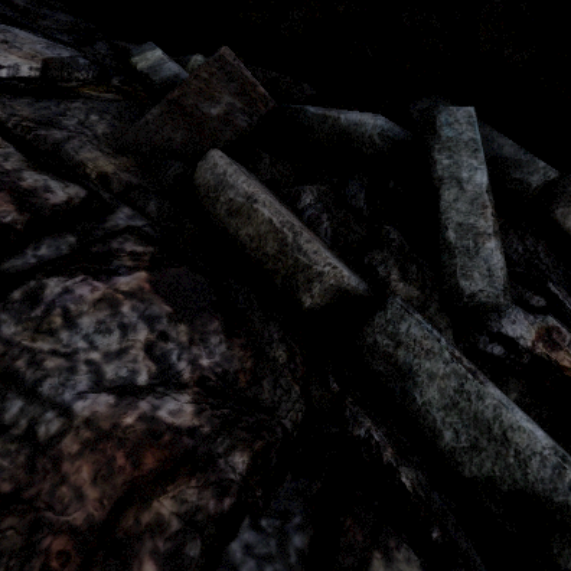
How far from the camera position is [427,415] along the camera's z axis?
1070mm

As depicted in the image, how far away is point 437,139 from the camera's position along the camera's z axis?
142 centimetres

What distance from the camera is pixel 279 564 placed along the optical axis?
0.90 m

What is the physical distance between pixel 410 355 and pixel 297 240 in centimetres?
42

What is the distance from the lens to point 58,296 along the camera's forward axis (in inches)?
46.4

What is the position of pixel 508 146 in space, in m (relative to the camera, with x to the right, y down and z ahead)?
(0.83, -0.52, 1.59)

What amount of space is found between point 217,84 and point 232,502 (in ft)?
4.86

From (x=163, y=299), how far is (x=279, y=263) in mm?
324

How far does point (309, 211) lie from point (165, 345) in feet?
2.27

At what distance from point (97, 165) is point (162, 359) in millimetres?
924

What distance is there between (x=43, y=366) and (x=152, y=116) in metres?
1.17

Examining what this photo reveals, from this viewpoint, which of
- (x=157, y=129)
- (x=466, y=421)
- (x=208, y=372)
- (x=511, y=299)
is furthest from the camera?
(x=157, y=129)

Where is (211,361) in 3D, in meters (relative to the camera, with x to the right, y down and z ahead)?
(-0.18, 0.17, 1.19)

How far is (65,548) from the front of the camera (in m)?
0.81

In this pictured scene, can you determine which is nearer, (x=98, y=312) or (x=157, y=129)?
(x=98, y=312)

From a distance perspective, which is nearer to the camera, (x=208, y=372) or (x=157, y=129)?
(x=208, y=372)

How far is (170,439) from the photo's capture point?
1.00 metres

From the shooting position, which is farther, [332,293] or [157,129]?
[157,129]

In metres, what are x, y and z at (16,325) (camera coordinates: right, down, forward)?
(-0.58, 0.08, 1.08)

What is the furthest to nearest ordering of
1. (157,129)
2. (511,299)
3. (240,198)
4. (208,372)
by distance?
(157,129) → (240,198) → (511,299) → (208,372)

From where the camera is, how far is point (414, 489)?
3.46ft

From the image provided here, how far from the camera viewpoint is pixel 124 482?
2.99ft

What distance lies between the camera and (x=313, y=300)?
3.93 ft
